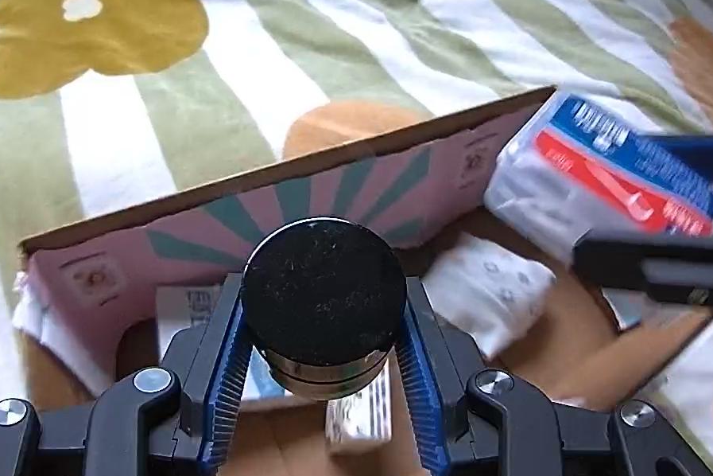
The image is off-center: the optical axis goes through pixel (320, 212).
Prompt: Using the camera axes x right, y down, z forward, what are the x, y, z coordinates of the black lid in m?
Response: (0.000, 0.027, 0.097)

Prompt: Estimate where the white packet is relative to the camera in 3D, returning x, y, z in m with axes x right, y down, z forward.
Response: (0.087, 0.072, 0.253)

